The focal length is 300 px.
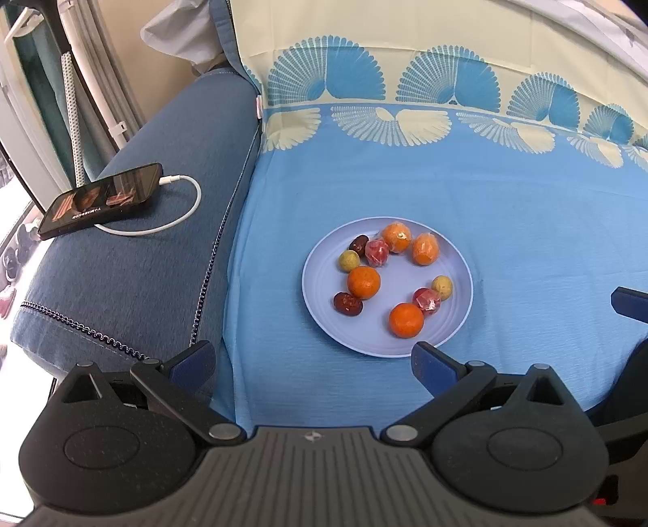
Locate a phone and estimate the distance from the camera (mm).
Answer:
[101,199], 255 mm

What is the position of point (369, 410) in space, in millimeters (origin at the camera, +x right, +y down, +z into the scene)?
(53, 137, 268)

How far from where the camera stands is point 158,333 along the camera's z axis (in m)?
0.239

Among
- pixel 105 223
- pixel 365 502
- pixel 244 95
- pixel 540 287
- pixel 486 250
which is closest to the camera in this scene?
pixel 365 502

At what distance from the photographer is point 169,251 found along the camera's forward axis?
275mm

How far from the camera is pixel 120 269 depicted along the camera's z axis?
0.230 m

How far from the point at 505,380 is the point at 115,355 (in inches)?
9.96

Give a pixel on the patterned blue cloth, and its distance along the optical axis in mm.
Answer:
[506,227], 388 mm

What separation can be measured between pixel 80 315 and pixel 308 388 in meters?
0.226

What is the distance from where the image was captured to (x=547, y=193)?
0.421 meters

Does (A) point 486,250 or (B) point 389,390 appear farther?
(A) point 486,250

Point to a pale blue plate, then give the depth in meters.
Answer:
(324, 280), 0.359 meters

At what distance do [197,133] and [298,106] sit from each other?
0.309 meters

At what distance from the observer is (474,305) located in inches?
12.52

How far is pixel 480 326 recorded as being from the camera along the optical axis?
11.84 inches

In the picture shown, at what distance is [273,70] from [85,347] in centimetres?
62.5

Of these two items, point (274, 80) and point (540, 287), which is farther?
point (274, 80)

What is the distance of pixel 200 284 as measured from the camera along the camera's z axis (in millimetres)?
320

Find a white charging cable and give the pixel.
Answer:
(191, 211)

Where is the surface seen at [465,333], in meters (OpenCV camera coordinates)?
(0.166, 0.070, 0.299)

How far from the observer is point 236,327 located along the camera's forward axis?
1.037 feet
